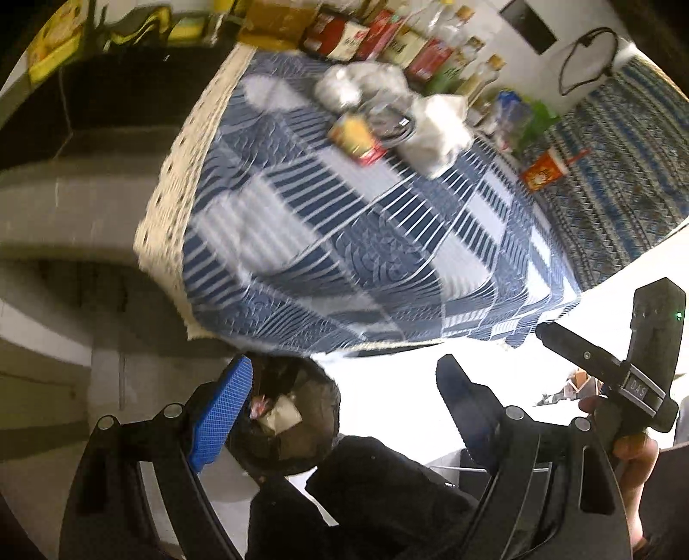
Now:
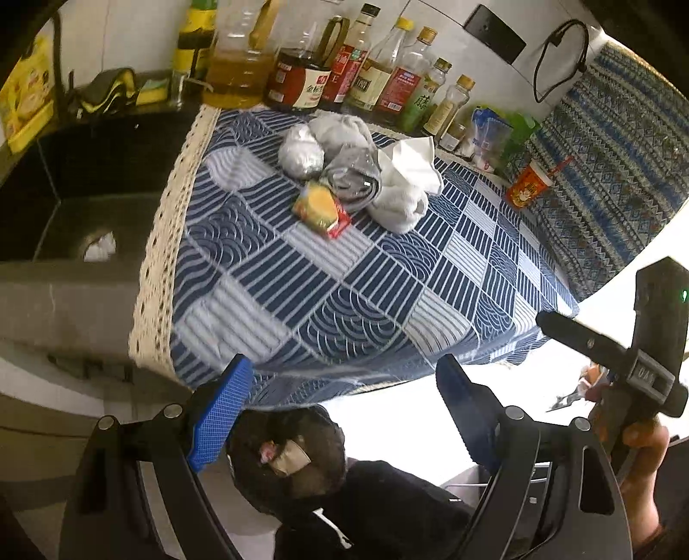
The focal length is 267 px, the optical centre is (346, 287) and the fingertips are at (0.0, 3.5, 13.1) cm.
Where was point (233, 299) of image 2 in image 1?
[262, 199]
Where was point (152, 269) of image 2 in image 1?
[176, 164]
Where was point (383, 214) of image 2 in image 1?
[415, 154]
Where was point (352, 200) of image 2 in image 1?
[386, 137]
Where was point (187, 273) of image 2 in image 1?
[215, 170]
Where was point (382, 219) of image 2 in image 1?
[413, 159]
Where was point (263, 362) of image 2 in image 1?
[285, 269]
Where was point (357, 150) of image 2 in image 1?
[394, 94]
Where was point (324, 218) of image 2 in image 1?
[360, 144]
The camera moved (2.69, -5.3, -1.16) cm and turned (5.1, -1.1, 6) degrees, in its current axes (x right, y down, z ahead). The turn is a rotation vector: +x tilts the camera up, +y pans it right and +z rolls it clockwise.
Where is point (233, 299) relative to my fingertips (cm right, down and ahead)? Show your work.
Same point in image 1: (262, 199)
Lens distortion: too large to triangulate
Depth by eye ≈ 20.6 cm
Right of the camera ≈ -9.3 cm
Down from the camera ≈ 0.9 cm
Offset = (right, down, depth) − fingertips = (-9.3, 0.9, 20.6) − (0.0, 3.5, 13.1) = (-9.3, -2.6, 7.5) cm
Between the fingers? no
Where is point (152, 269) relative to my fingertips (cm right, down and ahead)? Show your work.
Same point in image 1: (176, 164)
Lens distortion: too large to triangulate
Depth by eye ≈ 18.8 cm
Right of the camera ≈ -17.0 cm
Down from the camera ≈ -1.7 cm
Offset = (right, down, depth) − fingertips = (-17.0, -1.7, 18.8) − (0.0, 3.5, 13.1) = (-17.0, -5.2, 5.7) cm
Between the fingers? no
